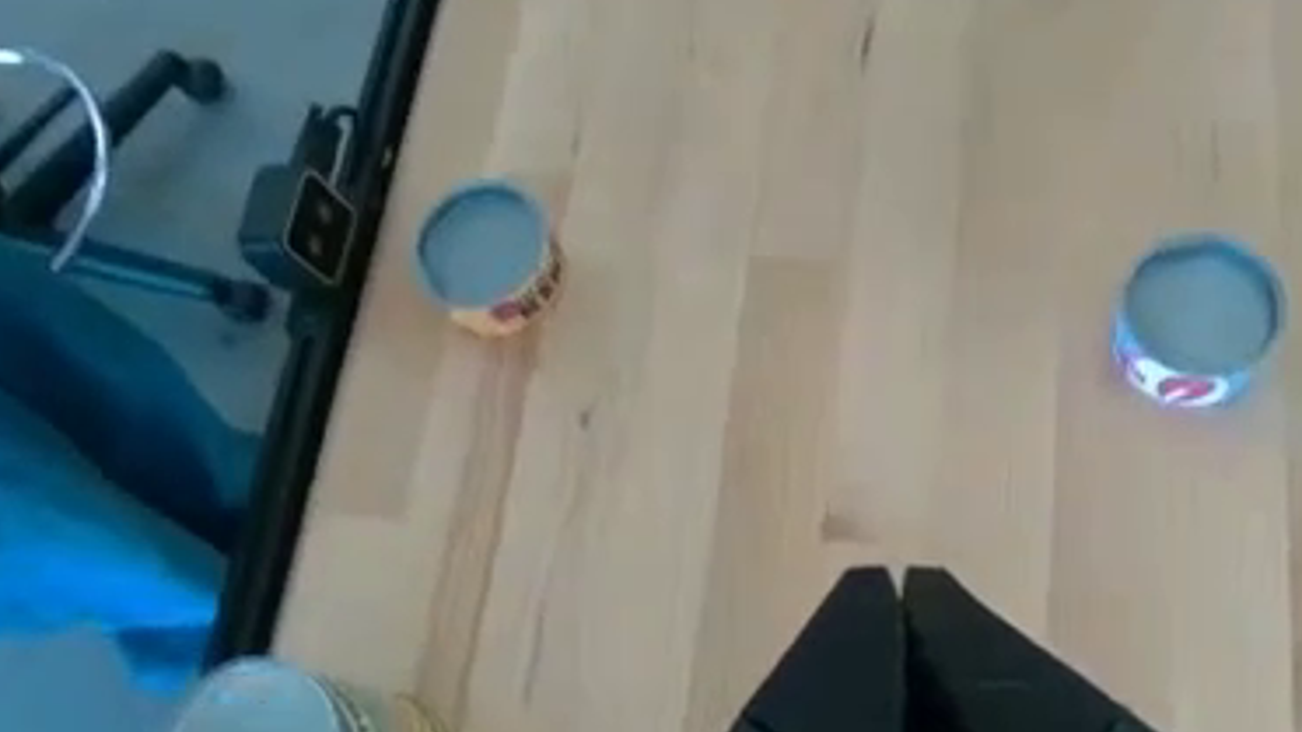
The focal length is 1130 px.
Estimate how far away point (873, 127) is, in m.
0.55
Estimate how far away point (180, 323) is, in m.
1.53
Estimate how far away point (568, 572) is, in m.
0.49
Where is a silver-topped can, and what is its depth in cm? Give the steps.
Location: (1205, 295)
Opposite edges: (1147, 392), (1244, 247)
Size in pixels = sqrt((1244 - 1147)^2 + (392 - 247)^2) = 174 px
True size: about 7.3 cm
Distance = focal length * true size / size in pixels = 1130 * 7.3 / 174 = 47.4 cm
